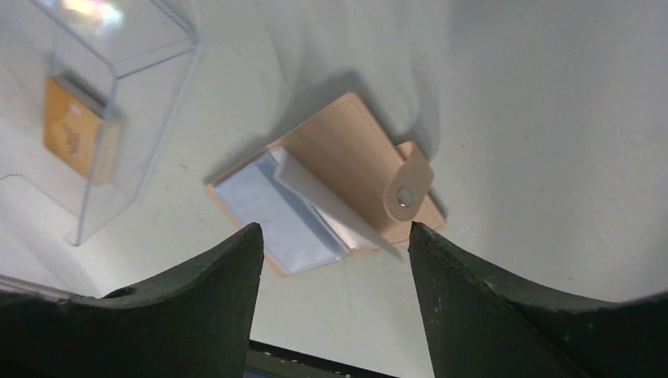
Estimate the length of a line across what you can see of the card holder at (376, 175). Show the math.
Real span ≈ 9.9 cm
Edge pixels: (287, 133), (365, 251)
Apparent span = √((365 - 287)² + (251 - 133)²) = 141 px
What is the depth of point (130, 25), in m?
0.209
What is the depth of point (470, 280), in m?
0.085
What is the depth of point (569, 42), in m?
0.141
